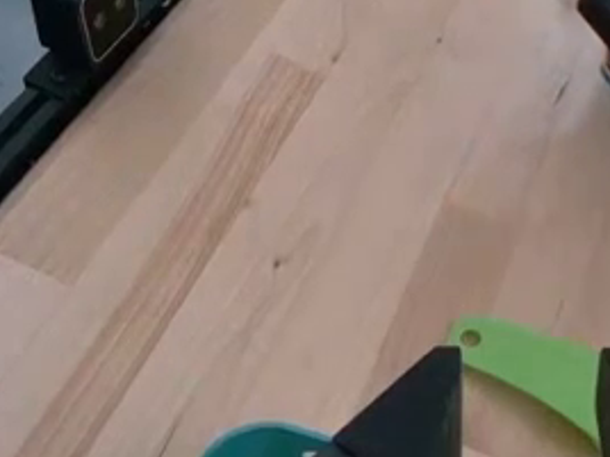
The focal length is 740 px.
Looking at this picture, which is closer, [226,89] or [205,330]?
[205,330]

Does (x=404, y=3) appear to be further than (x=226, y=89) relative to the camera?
Yes

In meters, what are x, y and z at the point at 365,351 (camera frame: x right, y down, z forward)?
(0.031, 0.062, 0.374)

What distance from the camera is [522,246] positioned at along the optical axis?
41.8cm

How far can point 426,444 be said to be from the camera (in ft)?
0.229

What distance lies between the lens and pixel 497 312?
1.295 feet

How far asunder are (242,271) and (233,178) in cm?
5.6

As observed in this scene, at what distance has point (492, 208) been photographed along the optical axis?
1.408ft

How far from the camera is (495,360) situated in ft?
1.206

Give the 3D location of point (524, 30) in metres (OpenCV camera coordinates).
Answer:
(0.156, -0.141, 0.510)

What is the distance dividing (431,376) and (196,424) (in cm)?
27.3

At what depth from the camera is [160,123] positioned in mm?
425

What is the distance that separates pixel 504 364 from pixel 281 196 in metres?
0.149

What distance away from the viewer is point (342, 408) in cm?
35.7

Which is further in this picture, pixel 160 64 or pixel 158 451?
pixel 160 64

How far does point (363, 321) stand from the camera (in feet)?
1.252

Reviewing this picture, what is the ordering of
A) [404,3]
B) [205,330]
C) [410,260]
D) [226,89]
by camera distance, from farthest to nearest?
1. [404,3]
2. [226,89]
3. [410,260]
4. [205,330]

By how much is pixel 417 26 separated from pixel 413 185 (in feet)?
0.421

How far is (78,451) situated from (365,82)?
0.260 meters

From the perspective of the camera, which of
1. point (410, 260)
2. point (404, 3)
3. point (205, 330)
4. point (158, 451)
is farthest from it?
point (404, 3)

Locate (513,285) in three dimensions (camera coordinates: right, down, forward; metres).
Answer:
(0.118, 0.032, 0.405)

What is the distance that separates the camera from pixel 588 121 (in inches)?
18.77

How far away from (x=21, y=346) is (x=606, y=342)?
295 mm
